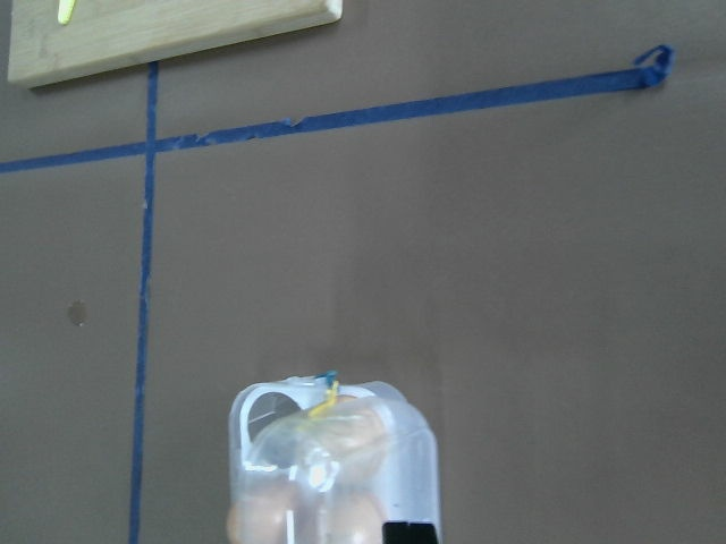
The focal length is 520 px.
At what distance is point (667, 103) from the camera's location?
251mm

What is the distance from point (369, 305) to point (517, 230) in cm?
9.7

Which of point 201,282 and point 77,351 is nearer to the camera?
point 201,282

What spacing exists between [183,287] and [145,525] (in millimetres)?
180

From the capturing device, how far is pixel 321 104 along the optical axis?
13.26 inches

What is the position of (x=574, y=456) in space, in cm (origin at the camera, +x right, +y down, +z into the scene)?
(10.5, 9.3, 26.2)

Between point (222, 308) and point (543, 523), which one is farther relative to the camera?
point (222, 308)

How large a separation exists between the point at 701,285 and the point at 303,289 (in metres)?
0.217

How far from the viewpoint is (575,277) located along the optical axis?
0.266 m

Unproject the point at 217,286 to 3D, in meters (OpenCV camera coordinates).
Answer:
(-0.103, 0.011, 0.368)

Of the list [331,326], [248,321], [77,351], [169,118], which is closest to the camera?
[331,326]

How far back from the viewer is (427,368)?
0.977 ft

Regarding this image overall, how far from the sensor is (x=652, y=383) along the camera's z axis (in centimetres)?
24.9

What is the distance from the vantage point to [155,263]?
396 millimetres

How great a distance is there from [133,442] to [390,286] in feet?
0.798

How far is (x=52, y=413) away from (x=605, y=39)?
0.487m

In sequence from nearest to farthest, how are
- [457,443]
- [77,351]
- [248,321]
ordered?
[457,443] → [248,321] → [77,351]

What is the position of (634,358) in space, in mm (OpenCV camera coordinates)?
(130, 43, 252)

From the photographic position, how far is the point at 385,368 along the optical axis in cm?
30.9

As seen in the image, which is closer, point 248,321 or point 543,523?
point 543,523

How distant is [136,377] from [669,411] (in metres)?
0.352

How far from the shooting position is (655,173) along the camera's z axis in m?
0.252

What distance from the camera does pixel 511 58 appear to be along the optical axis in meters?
0.285
